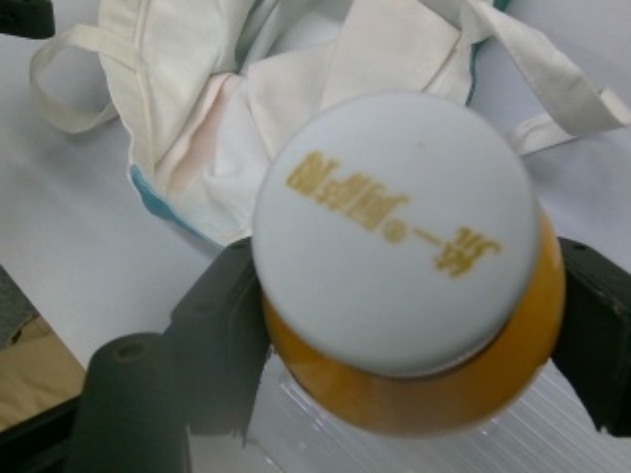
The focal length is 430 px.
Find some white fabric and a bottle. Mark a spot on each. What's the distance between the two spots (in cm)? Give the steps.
White fabric: at (194, 75), depth ~ 30.3 cm
Bottle: at (409, 261), depth ~ 5.8 cm
Gap in the image plane ~ 17.3 cm
Depth gap = 30.3 - 5.8 = 24.5 cm
Distance = sqrt(gap in the image plane**2 + depth gap**2) = sqrt(17.3**2 + 24.5**2) = 30.0 cm
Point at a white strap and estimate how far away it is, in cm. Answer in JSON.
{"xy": [89, 38], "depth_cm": 28.7}
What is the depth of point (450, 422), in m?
0.08
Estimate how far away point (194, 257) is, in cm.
33.4
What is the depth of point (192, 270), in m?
0.33
